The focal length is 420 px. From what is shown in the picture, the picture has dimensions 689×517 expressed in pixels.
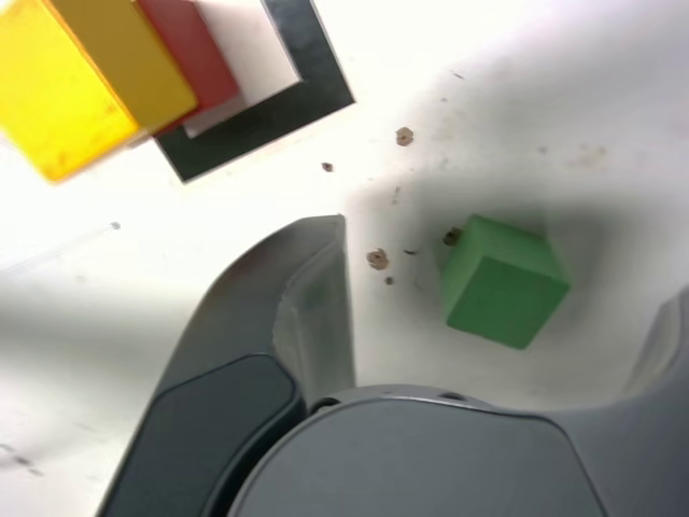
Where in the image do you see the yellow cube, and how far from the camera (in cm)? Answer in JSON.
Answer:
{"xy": [80, 75], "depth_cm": 11.6}

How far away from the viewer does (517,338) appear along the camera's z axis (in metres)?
0.19

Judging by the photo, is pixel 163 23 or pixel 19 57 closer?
pixel 19 57

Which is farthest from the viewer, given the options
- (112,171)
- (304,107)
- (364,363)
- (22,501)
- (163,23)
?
(22,501)

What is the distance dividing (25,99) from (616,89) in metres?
0.21

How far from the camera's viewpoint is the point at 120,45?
124mm

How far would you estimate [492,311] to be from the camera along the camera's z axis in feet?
0.60

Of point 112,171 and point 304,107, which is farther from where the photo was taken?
point 112,171

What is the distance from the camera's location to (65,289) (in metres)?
0.26

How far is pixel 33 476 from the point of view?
39.5cm

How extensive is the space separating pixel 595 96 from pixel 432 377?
17.4cm

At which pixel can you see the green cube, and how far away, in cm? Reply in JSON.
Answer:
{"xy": [503, 283], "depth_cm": 17.4}

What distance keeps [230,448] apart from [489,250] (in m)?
0.14

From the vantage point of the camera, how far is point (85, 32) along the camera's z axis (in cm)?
11.4

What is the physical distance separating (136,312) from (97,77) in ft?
0.60

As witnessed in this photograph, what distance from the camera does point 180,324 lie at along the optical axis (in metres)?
0.27

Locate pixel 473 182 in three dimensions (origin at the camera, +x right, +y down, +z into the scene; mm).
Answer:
(61, -36, 195)

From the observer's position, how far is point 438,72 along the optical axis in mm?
173

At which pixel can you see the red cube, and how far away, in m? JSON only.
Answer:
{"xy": [194, 49], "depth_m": 0.160}

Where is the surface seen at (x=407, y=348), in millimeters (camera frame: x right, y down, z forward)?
(40, 54, 252)
